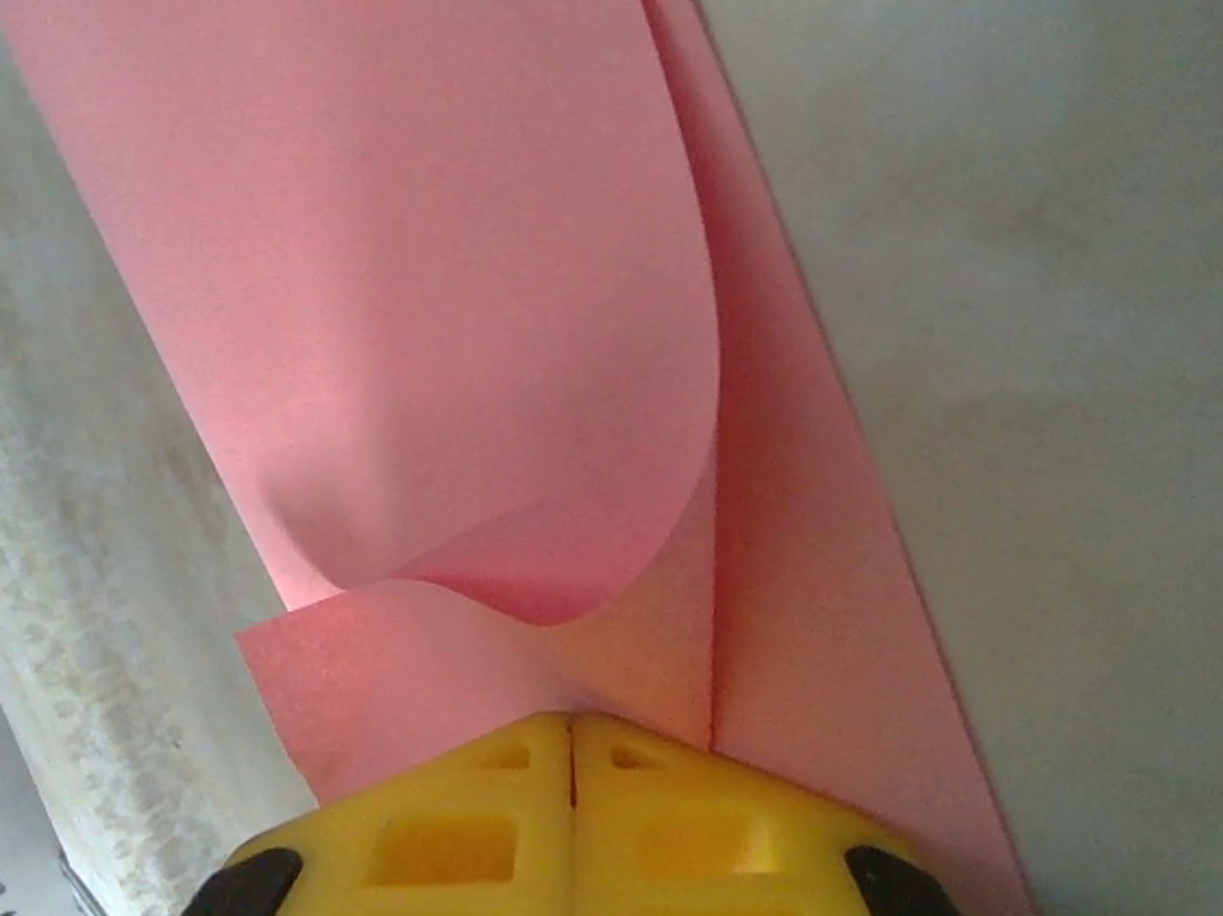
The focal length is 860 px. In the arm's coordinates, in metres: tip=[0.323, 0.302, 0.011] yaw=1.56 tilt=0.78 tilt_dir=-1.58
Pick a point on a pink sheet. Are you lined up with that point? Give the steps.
Pink sheet: at (412, 159)
Spot straight below the gripper: (584, 747)
Offset right in the image ~ -0.023 m
Offset up in the image ~ 0.060 m
Image right, in the arm's axes = (cos(yaw), sin(yaw)) = (cos(1.56), sin(1.56)) = (0.011, 1.000)
Image up, in the arm's axes = (-sin(yaw), cos(yaw)) = (-1.000, 0.011)
Move = offset right * image right + offset up * image up = -0.023 * (0.011, 1.000) + 0.060 * (-1.000, 0.011) = (-0.060, -0.022) m
Target = tip + move = (0.323, 0.302) + (-0.060, -0.022) = (0.263, 0.280) m
Length of the move = sqrt((-0.060)**2 + (-0.022)**2) = 0.064 m
Lined up (within 0.02 m)? 0.064 >= 0.02, so no
